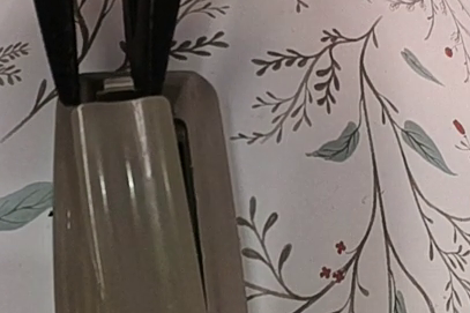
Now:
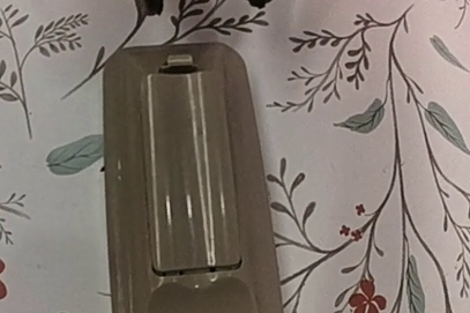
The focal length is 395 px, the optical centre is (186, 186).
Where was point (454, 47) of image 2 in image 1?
[426, 60]
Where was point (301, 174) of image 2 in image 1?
[274, 214]
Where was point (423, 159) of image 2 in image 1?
[403, 185]
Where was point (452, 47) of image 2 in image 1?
[423, 60]
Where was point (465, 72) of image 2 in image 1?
[439, 85]
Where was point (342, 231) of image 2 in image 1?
[322, 273]
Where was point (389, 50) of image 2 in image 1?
[360, 67]
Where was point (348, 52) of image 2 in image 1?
[316, 72]
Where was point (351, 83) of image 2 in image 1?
[322, 107]
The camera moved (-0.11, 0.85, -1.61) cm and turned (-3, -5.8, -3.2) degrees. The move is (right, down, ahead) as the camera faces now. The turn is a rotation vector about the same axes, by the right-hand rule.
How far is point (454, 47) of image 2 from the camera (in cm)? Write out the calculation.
Match in image 1: (426, 60)
Lens distortion: too large to triangulate
Estimated depth ~ 16.3 cm
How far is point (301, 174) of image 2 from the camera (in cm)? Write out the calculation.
Match in image 1: (274, 214)
Lens distortion: small
Without the rotation = (274, 214) rotated by (3, 5.8, 3.2) degrees = (316, 200)
Parallax in y = 200 - 174 = 26 px
Pixels from centre = 200 - 186 = 14 px
Depth = (focal length * move down - pixels from centre * move ahead) / parallax = (395 * 0.85 - 14 * (-1.61)) / 26 = (335.75 - (-22.54)) / 26 = 358.29 / 26 = 13.8 cm
